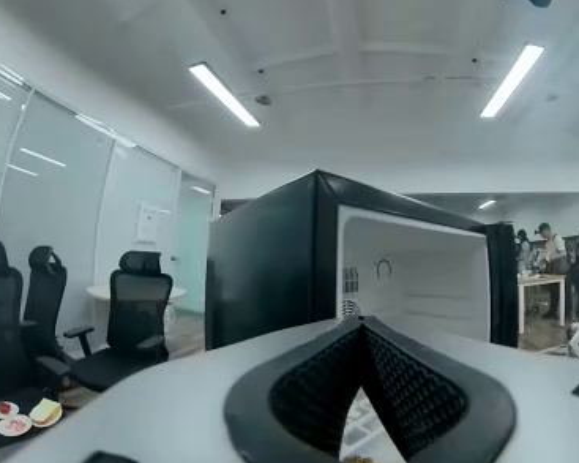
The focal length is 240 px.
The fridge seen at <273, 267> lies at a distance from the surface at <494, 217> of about 5.00 metres.
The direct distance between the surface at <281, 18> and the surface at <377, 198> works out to 3.15 metres.
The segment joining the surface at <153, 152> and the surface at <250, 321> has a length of 3.64 metres.
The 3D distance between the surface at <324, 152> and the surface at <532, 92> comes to 3.53 metres.
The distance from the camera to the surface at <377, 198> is 0.19 metres.
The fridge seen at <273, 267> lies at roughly 0.20 metres from the camera.
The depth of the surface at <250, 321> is 0.24 metres.
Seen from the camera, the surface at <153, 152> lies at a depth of 3.15 metres.
